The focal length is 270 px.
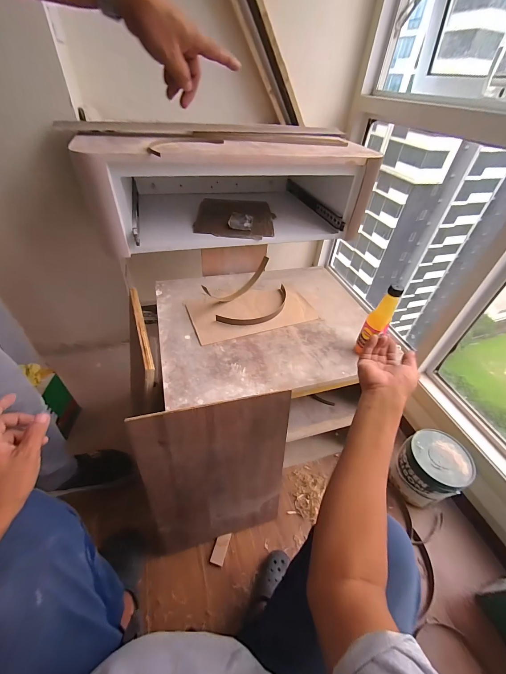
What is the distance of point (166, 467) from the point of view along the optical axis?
0.590m

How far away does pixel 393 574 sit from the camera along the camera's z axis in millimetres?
427

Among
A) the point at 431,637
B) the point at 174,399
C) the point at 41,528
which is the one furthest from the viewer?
the point at 431,637

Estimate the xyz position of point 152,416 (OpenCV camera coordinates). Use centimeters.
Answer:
(-18.7, 14.6, 50.7)

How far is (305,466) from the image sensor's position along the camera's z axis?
0.962 metres

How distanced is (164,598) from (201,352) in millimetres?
628

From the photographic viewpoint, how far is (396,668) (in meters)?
0.235

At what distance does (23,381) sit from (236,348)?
0.454 meters

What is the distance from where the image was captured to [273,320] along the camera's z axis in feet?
2.575

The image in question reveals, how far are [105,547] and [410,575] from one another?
2.433 ft

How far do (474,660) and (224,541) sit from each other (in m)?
0.654

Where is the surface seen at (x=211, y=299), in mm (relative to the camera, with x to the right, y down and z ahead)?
(-124, -112, 818)

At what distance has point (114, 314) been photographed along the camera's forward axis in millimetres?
1209

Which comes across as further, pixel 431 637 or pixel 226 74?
pixel 226 74

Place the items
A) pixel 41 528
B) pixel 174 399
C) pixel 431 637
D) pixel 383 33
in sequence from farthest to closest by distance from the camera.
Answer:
pixel 383 33, pixel 431 637, pixel 174 399, pixel 41 528

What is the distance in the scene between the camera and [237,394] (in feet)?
1.959

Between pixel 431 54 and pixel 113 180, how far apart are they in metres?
1.251

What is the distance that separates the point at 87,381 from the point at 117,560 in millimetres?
726

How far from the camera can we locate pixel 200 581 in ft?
2.395

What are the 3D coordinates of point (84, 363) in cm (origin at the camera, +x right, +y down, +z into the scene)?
(-73.7, 11.6, 119.9)

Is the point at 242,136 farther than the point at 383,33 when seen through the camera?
No

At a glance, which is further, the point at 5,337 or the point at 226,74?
the point at 5,337

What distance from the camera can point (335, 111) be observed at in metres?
1.111
